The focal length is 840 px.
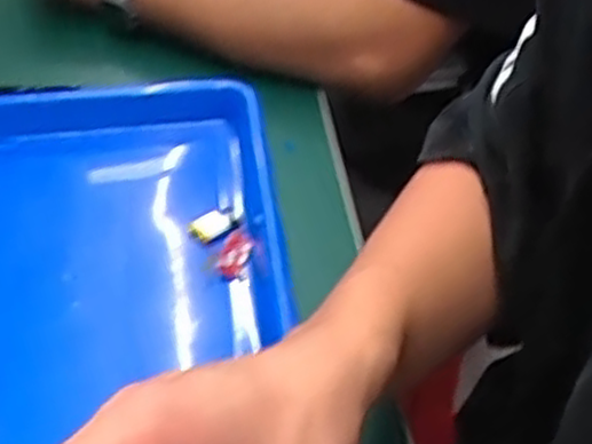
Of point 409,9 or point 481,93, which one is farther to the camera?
point 409,9

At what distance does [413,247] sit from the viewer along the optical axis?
0.393m

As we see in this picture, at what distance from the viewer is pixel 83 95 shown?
59.5 cm

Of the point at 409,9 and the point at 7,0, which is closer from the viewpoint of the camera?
the point at 409,9

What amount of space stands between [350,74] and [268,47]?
0.214 feet

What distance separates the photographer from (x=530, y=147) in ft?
1.252

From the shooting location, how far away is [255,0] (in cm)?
63.9

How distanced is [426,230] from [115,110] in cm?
28.1

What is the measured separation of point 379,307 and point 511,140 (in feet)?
0.384

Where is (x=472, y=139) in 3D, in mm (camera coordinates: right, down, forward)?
(93, -44, 441)

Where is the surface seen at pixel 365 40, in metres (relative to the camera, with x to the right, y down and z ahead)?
(0.050, -0.130, 0.600)

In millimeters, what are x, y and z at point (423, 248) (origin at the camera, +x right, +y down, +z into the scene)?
(60, 13, 392)

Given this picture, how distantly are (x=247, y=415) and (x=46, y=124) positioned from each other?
389mm

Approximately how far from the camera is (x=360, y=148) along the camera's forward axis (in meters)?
0.803

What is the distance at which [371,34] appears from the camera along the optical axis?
597mm

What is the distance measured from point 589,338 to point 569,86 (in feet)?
0.353

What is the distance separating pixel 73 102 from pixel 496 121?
315 mm

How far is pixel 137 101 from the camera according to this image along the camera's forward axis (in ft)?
1.975

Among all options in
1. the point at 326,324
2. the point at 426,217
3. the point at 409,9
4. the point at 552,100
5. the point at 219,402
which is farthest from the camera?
the point at 409,9

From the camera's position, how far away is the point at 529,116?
0.380 metres

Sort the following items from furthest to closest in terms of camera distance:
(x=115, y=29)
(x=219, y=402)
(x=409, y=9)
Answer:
(x=115, y=29), (x=409, y=9), (x=219, y=402)

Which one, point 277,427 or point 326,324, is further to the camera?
point 326,324

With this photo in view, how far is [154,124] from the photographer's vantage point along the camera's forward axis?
1.978 ft
